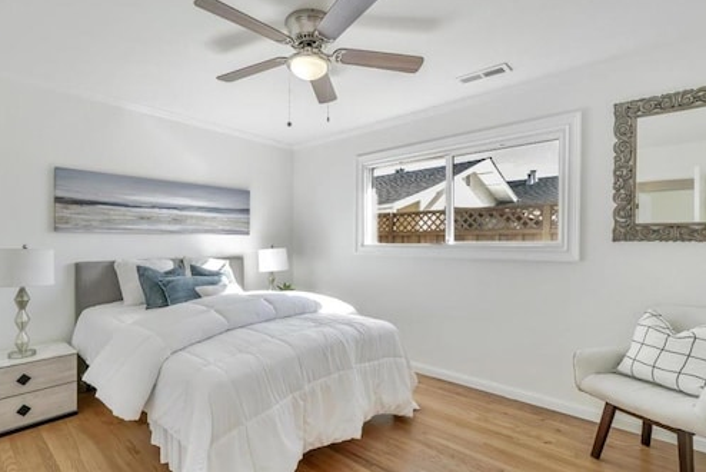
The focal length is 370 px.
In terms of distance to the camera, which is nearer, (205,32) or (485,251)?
(205,32)

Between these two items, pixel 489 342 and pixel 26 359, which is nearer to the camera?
pixel 26 359

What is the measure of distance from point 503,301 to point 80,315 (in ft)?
11.3

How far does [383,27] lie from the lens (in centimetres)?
224

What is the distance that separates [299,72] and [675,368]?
2589mm

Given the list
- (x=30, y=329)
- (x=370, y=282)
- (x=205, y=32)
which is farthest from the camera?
(x=370, y=282)

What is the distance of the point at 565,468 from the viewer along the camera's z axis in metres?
2.12

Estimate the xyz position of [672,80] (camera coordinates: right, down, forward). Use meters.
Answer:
(1.98, -0.96, 2.51)

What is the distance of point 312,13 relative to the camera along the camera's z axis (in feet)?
6.63

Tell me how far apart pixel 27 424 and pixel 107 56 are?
2.51 m

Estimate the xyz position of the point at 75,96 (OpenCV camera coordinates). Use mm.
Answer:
(-2300, -1147, 2993)

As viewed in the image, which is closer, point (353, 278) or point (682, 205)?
point (682, 205)

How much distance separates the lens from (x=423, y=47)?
2.49 m

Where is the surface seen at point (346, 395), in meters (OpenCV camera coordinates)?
(-0.04, 0.95, 2.19)

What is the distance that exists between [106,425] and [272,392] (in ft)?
4.96

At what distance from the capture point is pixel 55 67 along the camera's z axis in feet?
8.46

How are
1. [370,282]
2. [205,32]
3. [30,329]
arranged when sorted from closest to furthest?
[205,32]
[30,329]
[370,282]

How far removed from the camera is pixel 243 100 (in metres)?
3.30

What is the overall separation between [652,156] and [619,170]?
181mm

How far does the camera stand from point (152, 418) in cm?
182

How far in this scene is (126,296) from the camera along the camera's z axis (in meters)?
2.98

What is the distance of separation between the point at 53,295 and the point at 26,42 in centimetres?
180

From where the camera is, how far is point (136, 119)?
3.35m
